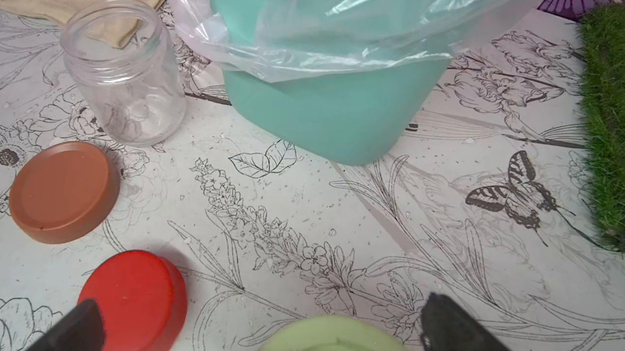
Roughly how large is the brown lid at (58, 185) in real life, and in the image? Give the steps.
Physical span ≈ 8.5 cm
Opposite edges: (31, 158), (98, 225)
Apparent span = √((98 − 31)² + (225 − 158)²) = 95 px
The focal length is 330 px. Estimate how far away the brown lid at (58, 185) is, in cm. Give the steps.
Distance from the camera = focal length × physical span ÷ apparent span = 330 × 8.5 ÷ 95 = 29.5 cm
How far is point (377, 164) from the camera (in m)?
0.32
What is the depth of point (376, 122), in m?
0.25
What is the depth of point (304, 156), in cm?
32.1
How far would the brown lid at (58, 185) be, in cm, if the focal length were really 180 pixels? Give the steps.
Distance from the camera = focal length × physical span ÷ apparent span = 180 × 8.5 ÷ 95 = 16.1 cm
